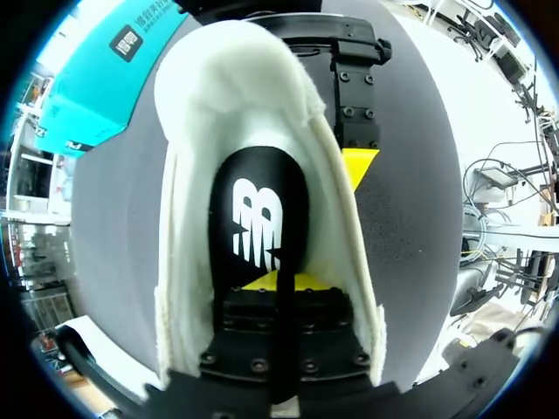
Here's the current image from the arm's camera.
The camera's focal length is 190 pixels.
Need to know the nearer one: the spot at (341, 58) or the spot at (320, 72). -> The spot at (341, 58)
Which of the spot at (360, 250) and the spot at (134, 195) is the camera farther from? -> The spot at (134, 195)
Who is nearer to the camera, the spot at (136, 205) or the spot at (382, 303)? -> The spot at (382, 303)
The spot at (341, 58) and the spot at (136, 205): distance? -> Approximately 0.230 meters
